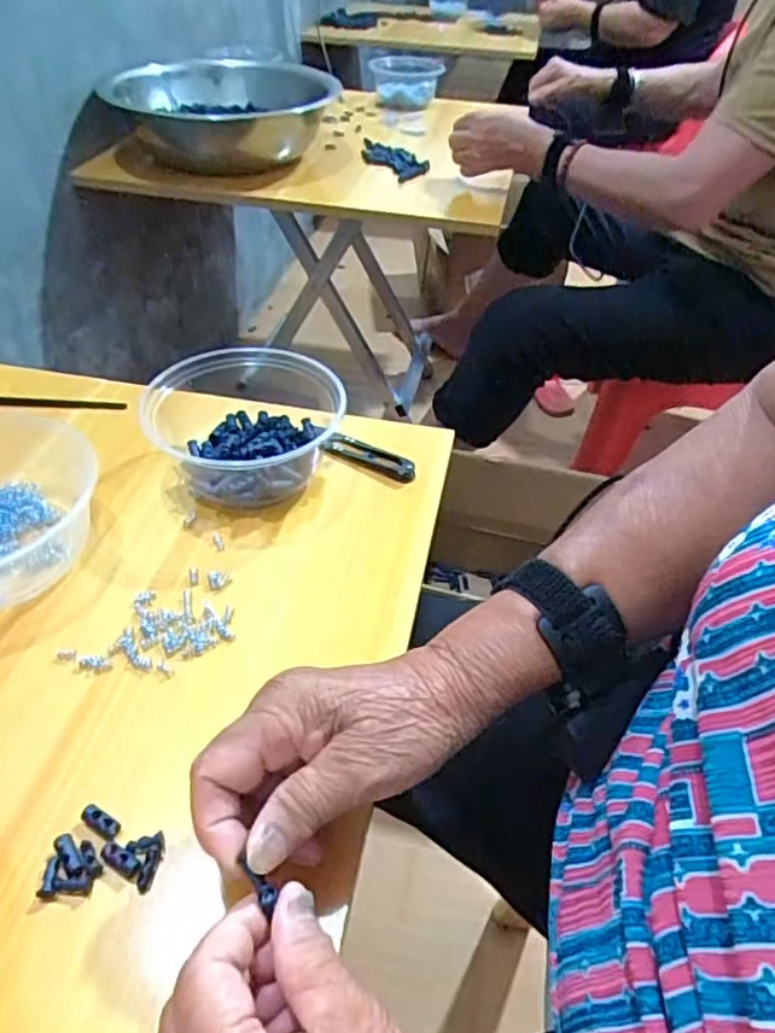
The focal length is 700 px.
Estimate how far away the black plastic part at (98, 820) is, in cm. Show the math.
Edges: (82, 810), (118, 835)
Real size ~ 2.0 cm
Apparent size = sqrt((118 - 82)**2 + (835 - 810)**2) = 44 px
Distance from the camera = focal length * real size / apparent size = 700 * 2.0 / 44 = 31.8 cm
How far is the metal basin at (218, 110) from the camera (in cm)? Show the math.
Edges: (95, 92), (341, 92)
Real size ~ 34.0 cm
Apparent size = 341 - 95 = 246 px
Distance from the camera = focal length * real size / apparent size = 700 * 34.0 / 246 = 96.7 cm
